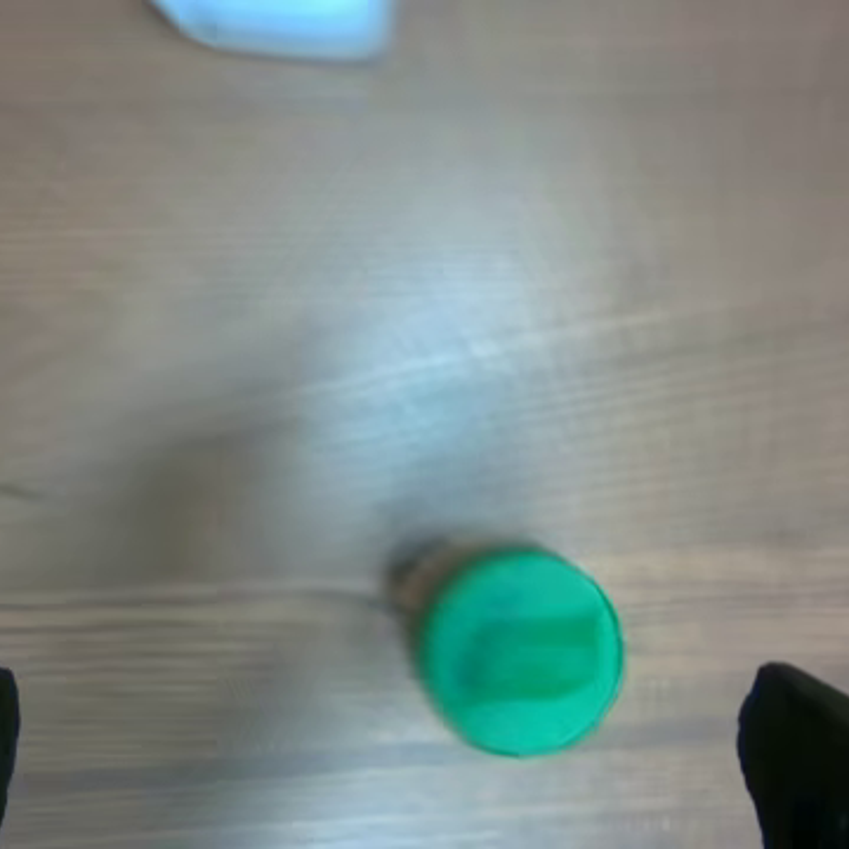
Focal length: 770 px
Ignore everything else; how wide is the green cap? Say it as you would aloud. seven centimetres
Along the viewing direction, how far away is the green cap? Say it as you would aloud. twenty-five centimetres
